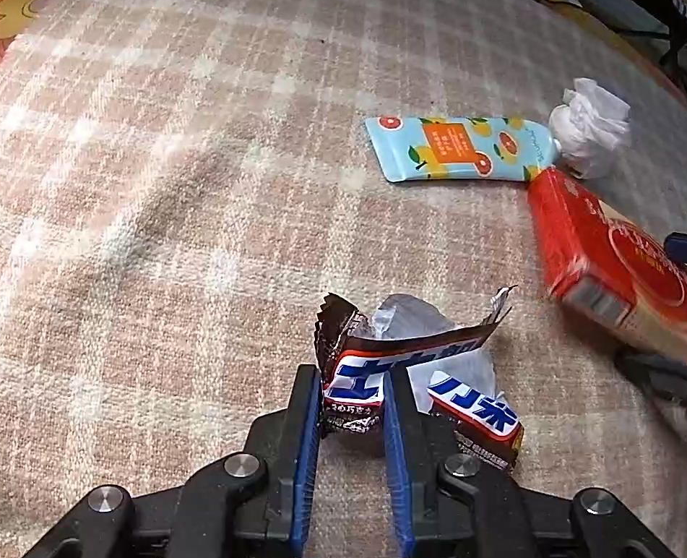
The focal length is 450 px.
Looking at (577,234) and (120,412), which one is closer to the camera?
(120,412)

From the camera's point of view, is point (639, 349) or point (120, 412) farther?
point (639, 349)

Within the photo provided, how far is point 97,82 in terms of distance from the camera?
0.16m

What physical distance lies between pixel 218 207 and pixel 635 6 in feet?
6.85

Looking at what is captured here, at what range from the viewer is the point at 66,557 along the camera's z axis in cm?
5.3

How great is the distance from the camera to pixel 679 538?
15.7 cm

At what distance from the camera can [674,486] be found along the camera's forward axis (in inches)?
6.57

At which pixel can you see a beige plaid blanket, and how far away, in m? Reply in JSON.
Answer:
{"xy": [95, 216], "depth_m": 0.136}

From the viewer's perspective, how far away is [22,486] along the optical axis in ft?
0.32

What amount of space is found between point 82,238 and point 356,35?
0.17 metres

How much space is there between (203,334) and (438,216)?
0.10m

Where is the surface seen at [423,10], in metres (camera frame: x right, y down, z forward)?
(0.053, -0.178, 0.254)

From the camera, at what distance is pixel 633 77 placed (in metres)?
0.35

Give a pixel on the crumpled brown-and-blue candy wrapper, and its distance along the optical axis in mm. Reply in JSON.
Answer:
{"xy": [358, 379], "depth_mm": 116}

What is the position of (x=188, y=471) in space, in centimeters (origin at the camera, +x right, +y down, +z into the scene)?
(-4.5, 5.6, 11.6)

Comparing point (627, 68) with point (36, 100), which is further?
point (627, 68)

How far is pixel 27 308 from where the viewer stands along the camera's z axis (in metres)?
0.12

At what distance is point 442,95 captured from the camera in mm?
217

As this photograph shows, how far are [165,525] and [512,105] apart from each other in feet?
0.85
